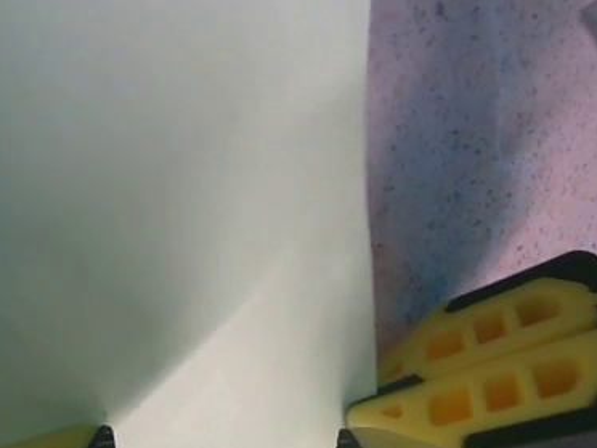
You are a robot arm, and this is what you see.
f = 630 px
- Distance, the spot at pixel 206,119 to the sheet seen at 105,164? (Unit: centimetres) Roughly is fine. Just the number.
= 2
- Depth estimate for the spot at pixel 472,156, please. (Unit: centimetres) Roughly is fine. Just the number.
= 19
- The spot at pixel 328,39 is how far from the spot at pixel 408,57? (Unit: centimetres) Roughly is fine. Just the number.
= 3
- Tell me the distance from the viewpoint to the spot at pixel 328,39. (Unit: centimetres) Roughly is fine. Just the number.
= 14
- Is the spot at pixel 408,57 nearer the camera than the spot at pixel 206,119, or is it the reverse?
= spot at pixel 206,119
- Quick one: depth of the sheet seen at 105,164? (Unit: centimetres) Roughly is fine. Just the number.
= 10
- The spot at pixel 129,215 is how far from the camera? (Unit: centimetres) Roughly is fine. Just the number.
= 10
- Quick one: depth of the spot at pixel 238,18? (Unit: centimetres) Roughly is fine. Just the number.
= 11
